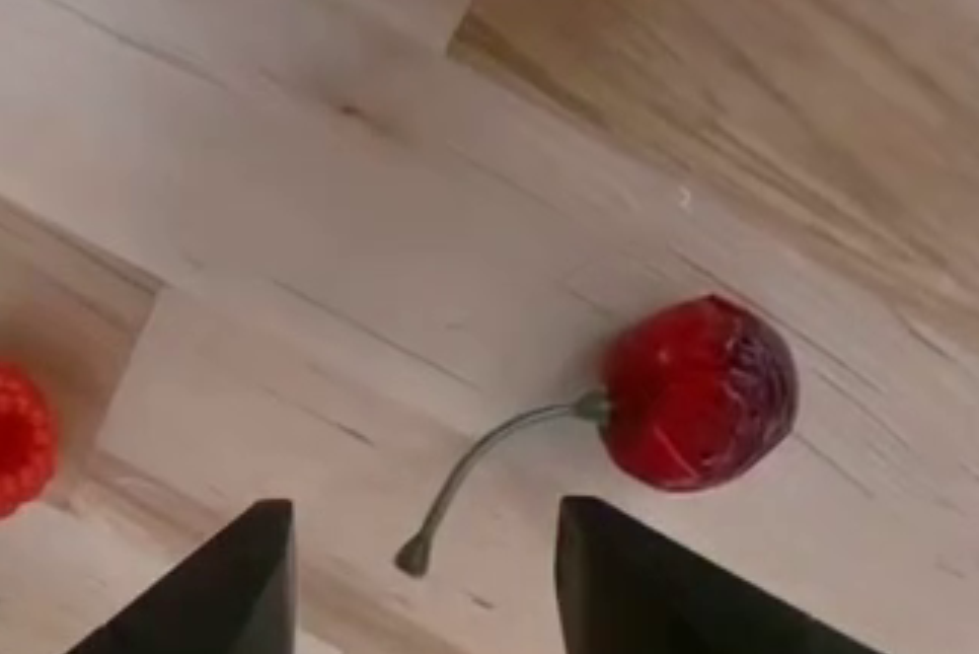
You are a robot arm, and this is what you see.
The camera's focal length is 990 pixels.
Would tapping the dark red cherry at column 691, row 393 from the right move it closer to the middle of the image?
Yes
Would the dark red cherry at column 691, row 393 survive a crop that discards the right half of the image?
No
